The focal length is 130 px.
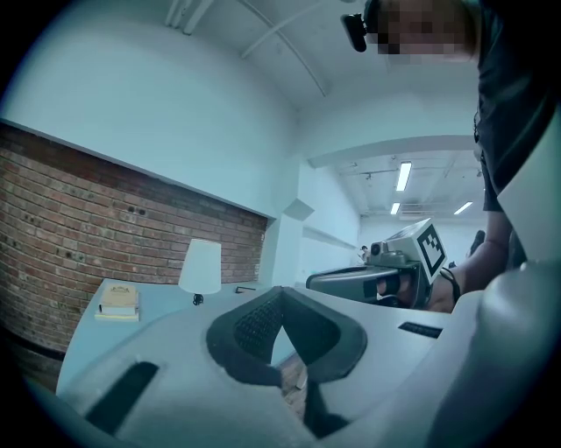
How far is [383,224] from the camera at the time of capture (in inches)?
172.21

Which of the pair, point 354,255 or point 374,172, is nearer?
point 374,172

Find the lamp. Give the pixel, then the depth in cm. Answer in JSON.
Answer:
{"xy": [201, 267], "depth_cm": 39.6}

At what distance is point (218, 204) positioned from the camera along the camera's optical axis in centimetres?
101.2

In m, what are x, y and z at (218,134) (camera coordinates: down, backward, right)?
(-0.668, -0.852, -0.467)

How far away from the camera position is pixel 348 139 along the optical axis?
1.13 metres

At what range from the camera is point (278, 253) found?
125.0cm

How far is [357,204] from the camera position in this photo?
4366 mm

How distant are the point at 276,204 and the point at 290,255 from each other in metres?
0.57

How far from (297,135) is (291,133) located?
0.09 metres

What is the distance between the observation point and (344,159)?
1300 millimetres

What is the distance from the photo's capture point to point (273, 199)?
1297 millimetres

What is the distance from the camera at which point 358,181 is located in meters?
3.15

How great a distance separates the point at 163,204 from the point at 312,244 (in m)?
2.07

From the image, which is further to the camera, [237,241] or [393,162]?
[393,162]

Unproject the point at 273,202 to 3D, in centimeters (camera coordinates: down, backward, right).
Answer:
(-18.8, -129.6, -6.9)

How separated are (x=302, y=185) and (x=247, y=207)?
607 mm
